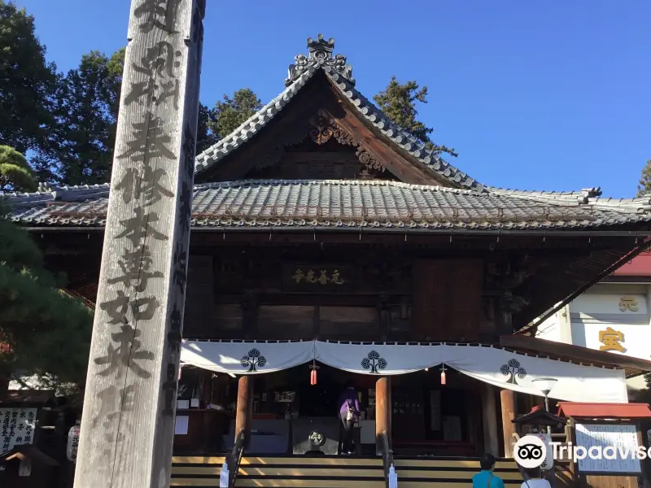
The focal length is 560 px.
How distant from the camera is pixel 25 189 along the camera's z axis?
54.9 ft

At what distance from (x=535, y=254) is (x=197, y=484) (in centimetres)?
636

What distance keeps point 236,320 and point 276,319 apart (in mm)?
700

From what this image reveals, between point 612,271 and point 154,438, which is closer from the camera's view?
point 154,438

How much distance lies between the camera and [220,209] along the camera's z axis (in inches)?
349

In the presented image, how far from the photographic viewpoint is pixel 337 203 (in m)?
9.37

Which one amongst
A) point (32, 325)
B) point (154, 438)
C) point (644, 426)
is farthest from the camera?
point (644, 426)

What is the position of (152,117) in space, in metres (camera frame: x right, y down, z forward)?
(-0.85, -0.63, 2.78)

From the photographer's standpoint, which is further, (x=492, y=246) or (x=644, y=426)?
(x=644, y=426)

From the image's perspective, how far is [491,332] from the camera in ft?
32.3

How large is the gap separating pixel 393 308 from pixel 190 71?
7540 millimetres

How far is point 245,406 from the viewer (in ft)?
30.6

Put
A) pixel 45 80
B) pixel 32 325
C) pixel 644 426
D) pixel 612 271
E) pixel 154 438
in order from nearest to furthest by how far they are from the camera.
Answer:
pixel 154 438 < pixel 32 325 < pixel 612 271 < pixel 644 426 < pixel 45 80

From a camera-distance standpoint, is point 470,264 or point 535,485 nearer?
point 535,485

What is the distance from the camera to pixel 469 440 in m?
11.6

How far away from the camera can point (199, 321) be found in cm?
962

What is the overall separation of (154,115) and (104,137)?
31.0m

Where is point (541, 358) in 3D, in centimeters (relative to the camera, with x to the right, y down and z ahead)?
(362, 192, 937)

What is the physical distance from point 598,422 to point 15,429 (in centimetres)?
869

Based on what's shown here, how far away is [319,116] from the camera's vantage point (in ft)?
37.8

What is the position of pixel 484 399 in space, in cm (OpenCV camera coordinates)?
(288, 282, 1011)

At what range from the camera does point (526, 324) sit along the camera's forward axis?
13466mm

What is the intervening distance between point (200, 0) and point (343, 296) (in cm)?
725
